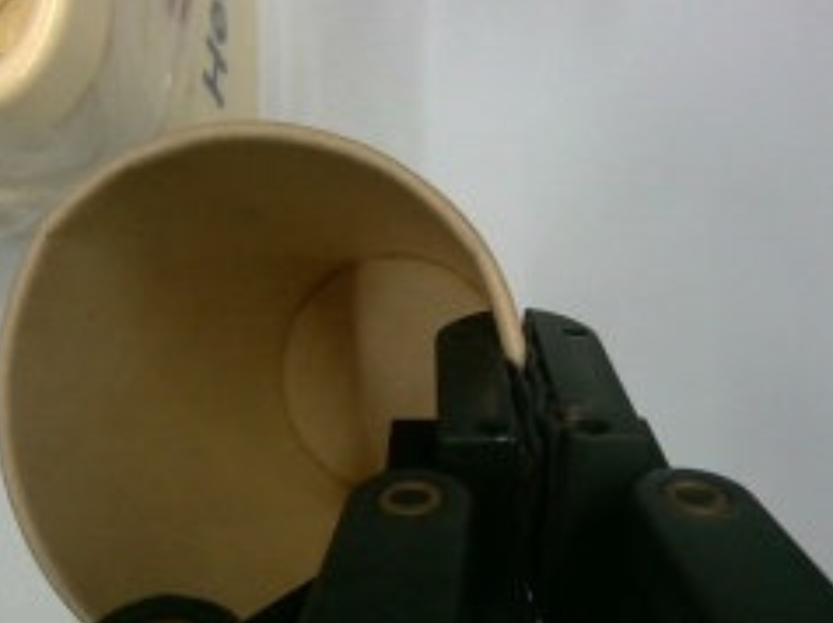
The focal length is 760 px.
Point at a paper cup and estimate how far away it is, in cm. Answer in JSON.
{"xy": [204, 407], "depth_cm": 17.0}
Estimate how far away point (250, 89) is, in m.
0.302
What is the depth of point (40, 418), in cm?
11.5
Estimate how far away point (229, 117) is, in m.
0.276
